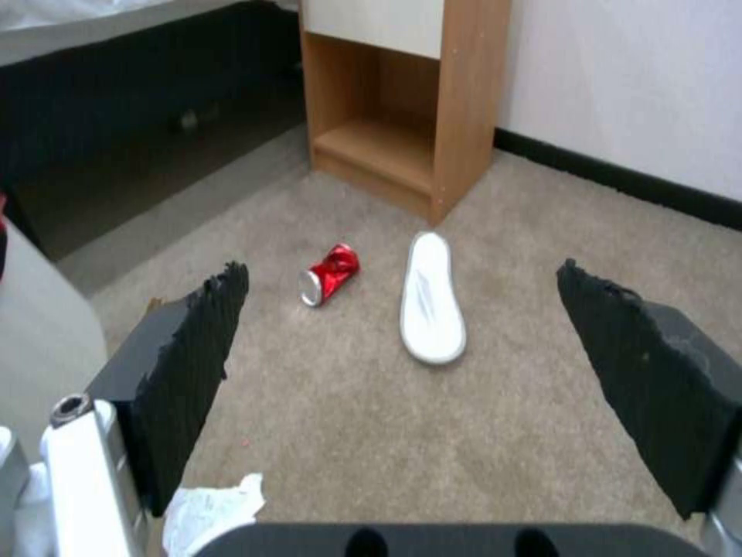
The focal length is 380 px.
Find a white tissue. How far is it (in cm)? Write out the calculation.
Position in the image: (208, 507)
Endpoints: (163, 526), (263, 506)
Apparent size = sqrt((263 - 163)**2 + (526 - 506)**2) = 102 px
Real size ~ 11.6 cm
Depth = focal length * real size / apparent size = 380 * 11.6 / 102 = 43.2 cm
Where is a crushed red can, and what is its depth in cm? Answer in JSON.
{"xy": [331, 273], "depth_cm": 70.4}
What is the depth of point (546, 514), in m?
0.46
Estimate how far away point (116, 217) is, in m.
0.91
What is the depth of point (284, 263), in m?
0.79
